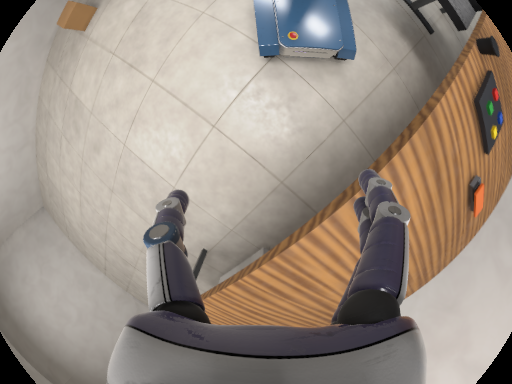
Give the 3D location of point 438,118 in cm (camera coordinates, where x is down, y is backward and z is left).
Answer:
(-20.2, -26.2, -50.1)

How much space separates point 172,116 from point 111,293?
388.4 cm

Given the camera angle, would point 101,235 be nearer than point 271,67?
No

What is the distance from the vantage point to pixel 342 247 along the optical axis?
18.81 inches

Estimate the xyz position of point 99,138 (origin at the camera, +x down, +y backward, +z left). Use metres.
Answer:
(-0.508, -1.144, 1.485)

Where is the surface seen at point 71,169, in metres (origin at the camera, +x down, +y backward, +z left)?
(-0.288, -1.343, 2.365)

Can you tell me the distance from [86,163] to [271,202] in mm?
2029

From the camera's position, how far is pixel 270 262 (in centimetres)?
52.7

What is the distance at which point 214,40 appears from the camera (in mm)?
794

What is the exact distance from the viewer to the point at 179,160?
3.929 feet

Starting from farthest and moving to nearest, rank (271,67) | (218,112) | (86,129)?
(86,129), (218,112), (271,67)

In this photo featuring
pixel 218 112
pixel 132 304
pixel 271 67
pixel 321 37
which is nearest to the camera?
pixel 321 37

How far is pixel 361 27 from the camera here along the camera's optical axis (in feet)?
2.082

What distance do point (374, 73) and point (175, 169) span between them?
158.4 cm

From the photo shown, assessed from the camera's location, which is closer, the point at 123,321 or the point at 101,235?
the point at 101,235

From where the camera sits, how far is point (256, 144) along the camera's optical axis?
1.104 meters

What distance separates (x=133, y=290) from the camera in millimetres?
2524

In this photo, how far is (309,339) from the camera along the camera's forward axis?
2.6 cm

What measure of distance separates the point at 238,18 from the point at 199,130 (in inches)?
32.09

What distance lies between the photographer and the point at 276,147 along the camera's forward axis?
3.615ft

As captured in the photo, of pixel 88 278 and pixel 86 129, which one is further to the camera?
pixel 88 278

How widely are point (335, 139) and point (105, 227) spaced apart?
2.736 m

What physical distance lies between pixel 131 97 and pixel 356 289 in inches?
61.41
